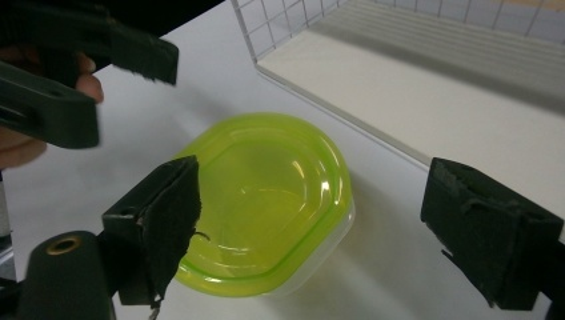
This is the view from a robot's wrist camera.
Operator: Does point (411, 14) appear closer to the camera than point (539, 307) in this picture? Write 1 for yes and 0 for no.
Robot: 0
Operator: the depth at point (308, 294)? Give it in centimetres. Use a full sentence.
Robot: The distance from the camera to point (308, 294) is 16.9 centimetres.
Operator: depth from camera for point (417, 186)
Give it in centimetres. Use a full sentence.
Robot: Looking through the camera, point (417, 186) is about 19.6 centimetres away.
Operator: distance camera point (36, 91)
Give it in centimetres. Use a full sentence.
Robot: From the lens, point (36, 91) is about 9.9 centimetres away.
Operator: Is point (291, 136) less than 40 centimetres away from where the picture was taken? Write 1 for yes and 0 for no.
Robot: 1
Operator: Compute the depth of point (159, 120) in camera coordinates. Give it in centimetres. Use a full sentence.
Robot: Relative to the camera, point (159, 120) sits at a depth of 30.7 centimetres.
